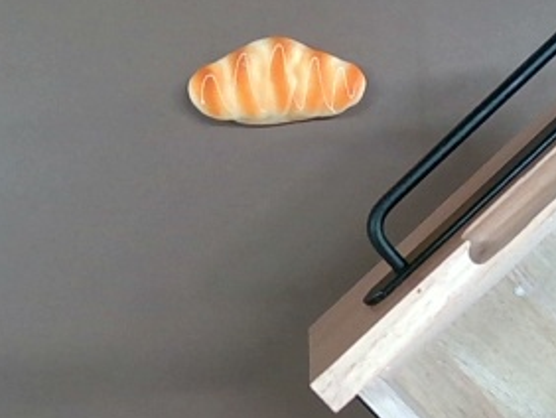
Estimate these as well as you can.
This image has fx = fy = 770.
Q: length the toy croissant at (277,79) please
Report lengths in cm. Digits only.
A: 13.6
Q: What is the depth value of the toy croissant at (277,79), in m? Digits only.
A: 0.587
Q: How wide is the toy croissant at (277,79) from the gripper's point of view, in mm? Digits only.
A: 65
